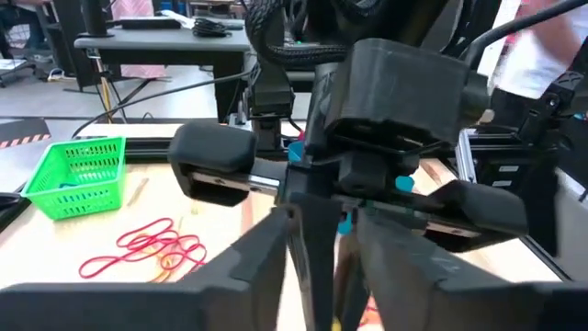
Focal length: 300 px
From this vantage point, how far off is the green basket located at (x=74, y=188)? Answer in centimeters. 39 cm
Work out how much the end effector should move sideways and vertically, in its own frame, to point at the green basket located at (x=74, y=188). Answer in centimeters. 31 cm left and 10 cm down
